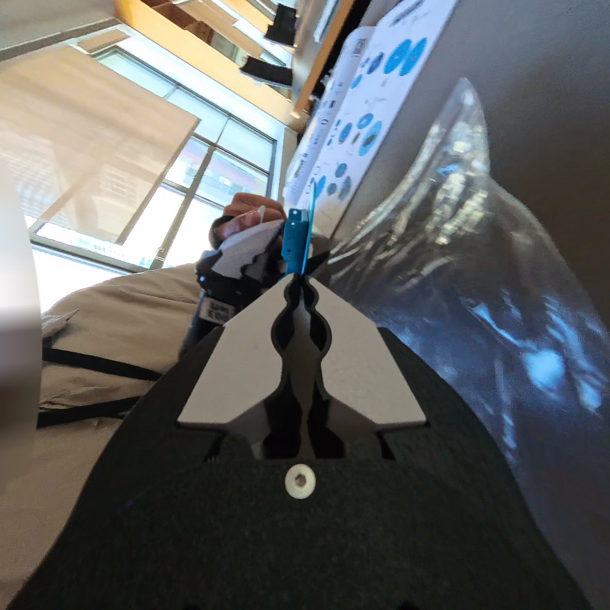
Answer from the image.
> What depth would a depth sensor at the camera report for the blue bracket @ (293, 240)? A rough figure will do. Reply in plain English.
Roughly 146 mm.
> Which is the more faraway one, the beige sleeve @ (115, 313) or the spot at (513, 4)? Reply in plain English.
Probably the beige sleeve @ (115, 313).
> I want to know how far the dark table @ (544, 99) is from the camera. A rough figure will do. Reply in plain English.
The dark table @ (544, 99) sits about 135 mm away.
